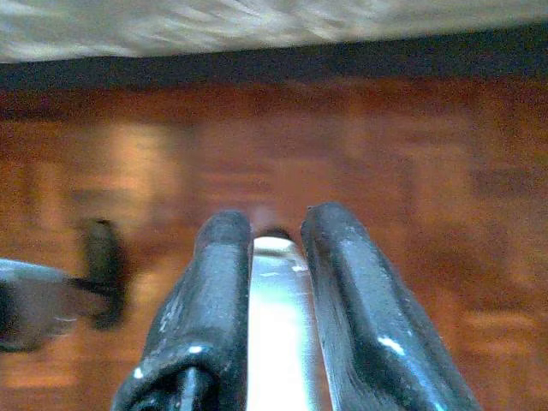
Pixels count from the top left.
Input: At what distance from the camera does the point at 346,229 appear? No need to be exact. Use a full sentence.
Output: From the viewpoint of this photo, the point at 346,229 is 8 centimeters away.
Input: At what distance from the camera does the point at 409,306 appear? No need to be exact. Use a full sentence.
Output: From the viewpoint of this photo, the point at 409,306 is 6 centimeters away.
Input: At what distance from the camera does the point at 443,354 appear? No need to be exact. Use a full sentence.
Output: From the viewpoint of this photo, the point at 443,354 is 6 centimeters away.
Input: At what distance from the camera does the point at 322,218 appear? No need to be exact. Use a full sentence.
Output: From the viewpoint of this photo, the point at 322,218 is 9 centimeters away.
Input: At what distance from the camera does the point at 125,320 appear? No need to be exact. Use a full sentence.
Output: From the viewpoint of this photo, the point at 125,320 is 68 centimeters away.
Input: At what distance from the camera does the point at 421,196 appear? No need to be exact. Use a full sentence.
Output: From the viewpoint of this photo, the point at 421,196 is 70 centimeters away.
